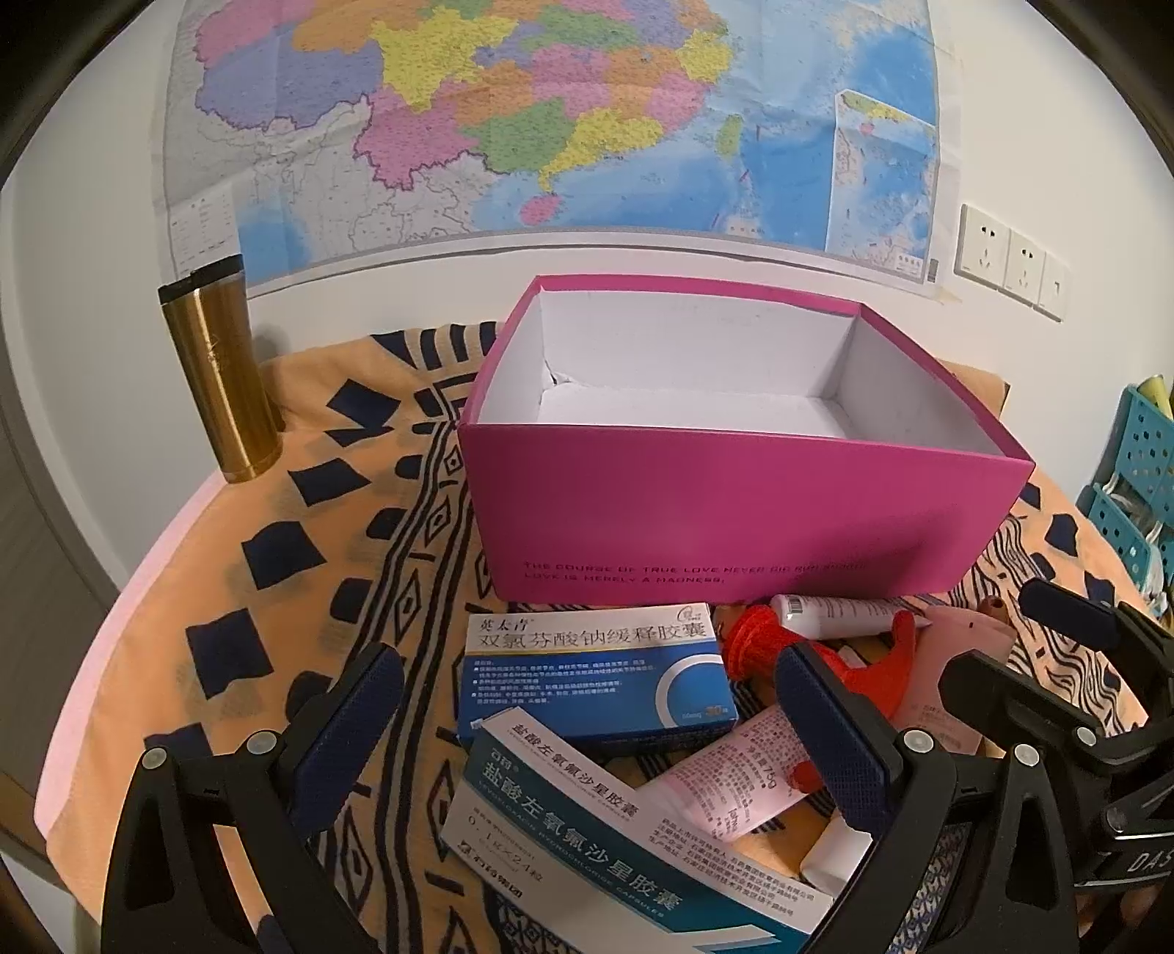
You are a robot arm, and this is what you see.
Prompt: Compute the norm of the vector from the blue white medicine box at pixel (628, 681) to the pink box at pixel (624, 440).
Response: 0.092 metres

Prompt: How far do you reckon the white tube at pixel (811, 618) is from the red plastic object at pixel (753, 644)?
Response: 0.041 metres

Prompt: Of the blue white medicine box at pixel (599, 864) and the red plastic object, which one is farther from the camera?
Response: the red plastic object

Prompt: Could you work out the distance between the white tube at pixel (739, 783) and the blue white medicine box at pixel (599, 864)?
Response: 0.061 metres

